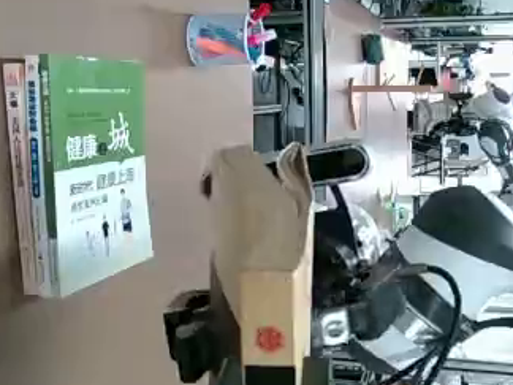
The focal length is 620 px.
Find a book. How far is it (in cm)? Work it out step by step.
Position in the image: (97, 224)
Edge pixels: (88, 58), (100, 280)
Size in pixels = √((100 − 88)² + (280 − 58)²) = 222 px
True size ≈ 23.6 cm
Depth = focal length × true size / size in pixels = 620 × 23.6 / 222 = 65.9 cm
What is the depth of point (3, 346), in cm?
59.1
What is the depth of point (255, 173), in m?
0.164
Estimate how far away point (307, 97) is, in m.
1.857
